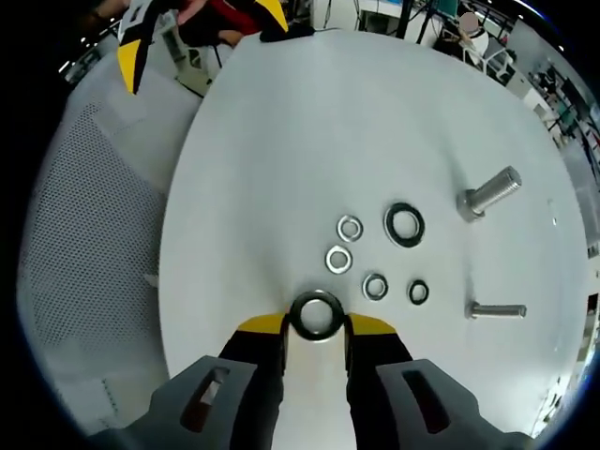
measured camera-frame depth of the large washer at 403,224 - 13.8 cm
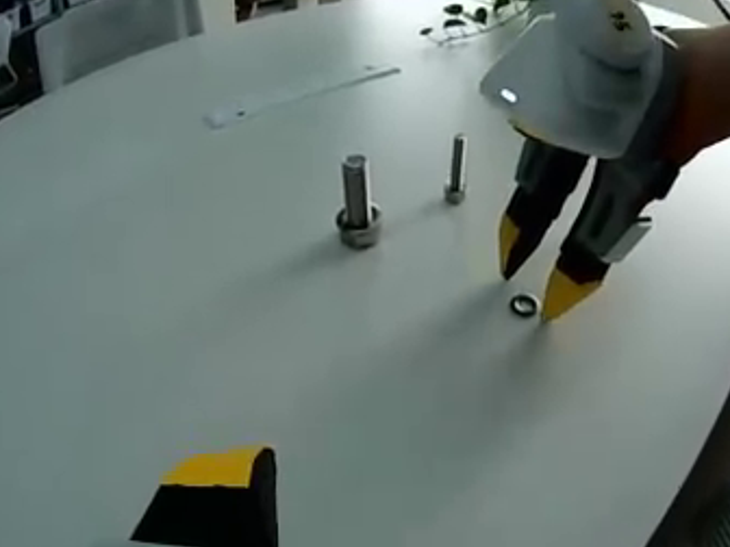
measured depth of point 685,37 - 16.6 cm
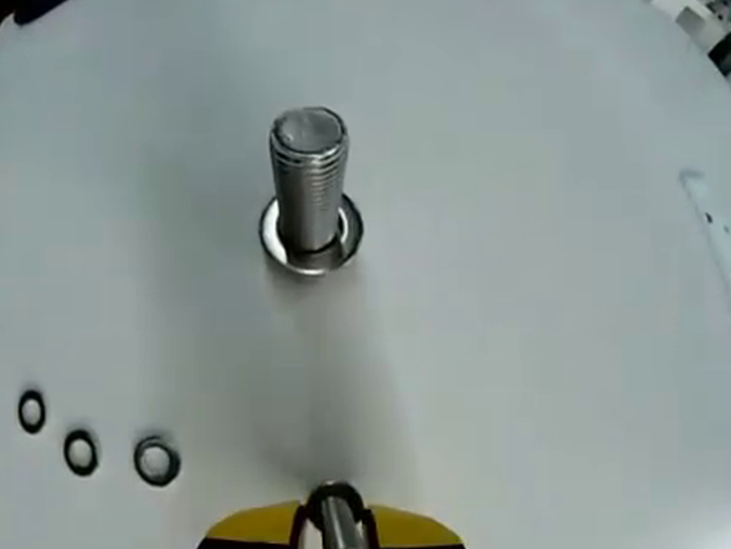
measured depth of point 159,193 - 14.9 cm
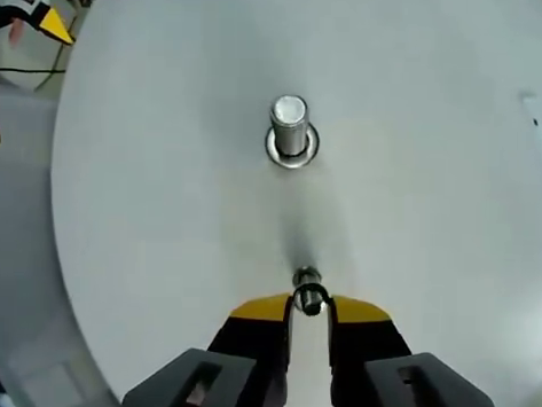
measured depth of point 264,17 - 18.4 cm
